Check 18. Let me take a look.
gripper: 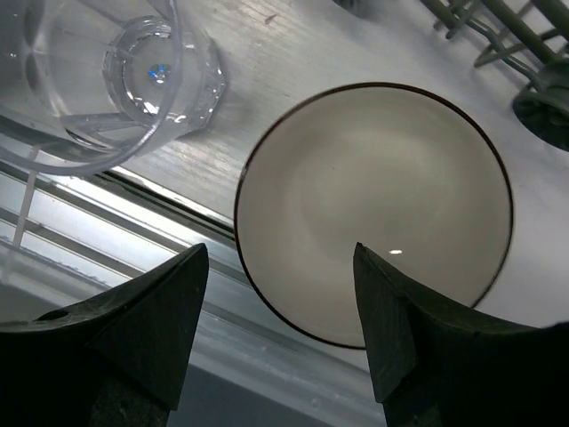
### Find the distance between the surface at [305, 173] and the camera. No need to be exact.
188 mm.

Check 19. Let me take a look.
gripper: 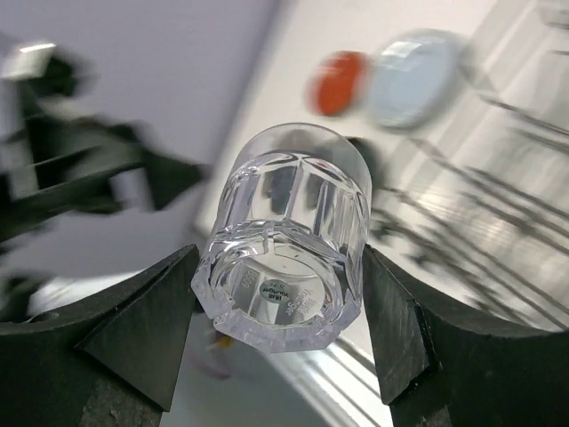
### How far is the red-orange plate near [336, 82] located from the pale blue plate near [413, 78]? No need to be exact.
144 mm.

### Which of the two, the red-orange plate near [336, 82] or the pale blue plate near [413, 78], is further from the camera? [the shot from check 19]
The red-orange plate.

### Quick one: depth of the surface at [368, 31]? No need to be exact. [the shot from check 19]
594 mm.

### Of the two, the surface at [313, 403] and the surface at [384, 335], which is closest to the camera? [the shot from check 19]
The surface at [384, 335].

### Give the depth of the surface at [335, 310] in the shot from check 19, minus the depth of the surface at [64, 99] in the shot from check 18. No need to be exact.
-62 mm.

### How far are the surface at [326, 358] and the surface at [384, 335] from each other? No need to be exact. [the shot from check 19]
400 mm.

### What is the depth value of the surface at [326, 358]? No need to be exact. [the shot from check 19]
476 mm.

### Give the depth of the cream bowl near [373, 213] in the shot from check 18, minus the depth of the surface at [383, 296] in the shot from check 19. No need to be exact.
86 mm.

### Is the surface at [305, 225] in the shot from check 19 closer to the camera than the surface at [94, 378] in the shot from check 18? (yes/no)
No.

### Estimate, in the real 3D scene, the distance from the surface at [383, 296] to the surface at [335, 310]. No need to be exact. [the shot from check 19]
29 mm.

